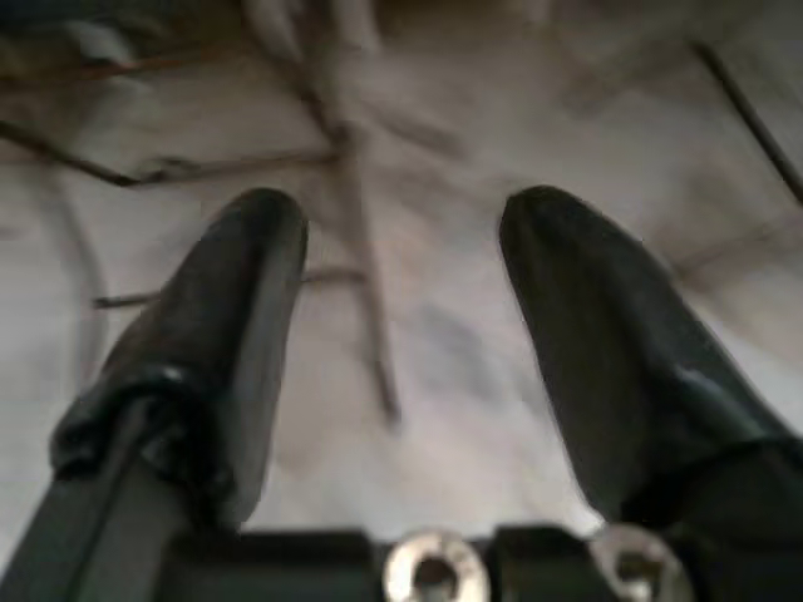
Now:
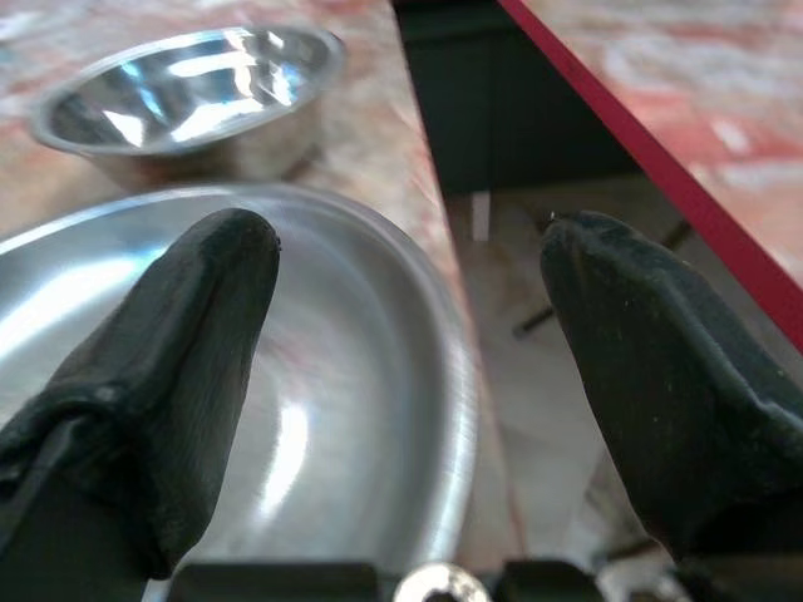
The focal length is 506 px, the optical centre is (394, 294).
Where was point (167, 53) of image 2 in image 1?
out of view
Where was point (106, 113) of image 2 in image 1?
out of view
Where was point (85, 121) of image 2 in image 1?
out of view
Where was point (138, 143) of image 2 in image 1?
out of view
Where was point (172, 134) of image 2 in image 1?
out of view
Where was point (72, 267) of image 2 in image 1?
out of view
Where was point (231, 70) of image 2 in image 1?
out of view
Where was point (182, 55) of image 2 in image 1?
out of view
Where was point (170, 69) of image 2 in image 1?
out of view
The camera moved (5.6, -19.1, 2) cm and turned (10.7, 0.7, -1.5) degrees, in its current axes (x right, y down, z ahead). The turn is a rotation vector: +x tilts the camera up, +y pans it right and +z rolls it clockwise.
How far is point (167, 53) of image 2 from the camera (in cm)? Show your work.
Same point in image 1: out of view, so can't triangulate
Estimated depth ≈ 27.7 cm
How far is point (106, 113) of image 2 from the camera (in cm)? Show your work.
Same point in image 1: out of view, so can't triangulate
Estimated depth ≈ 25.7 cm
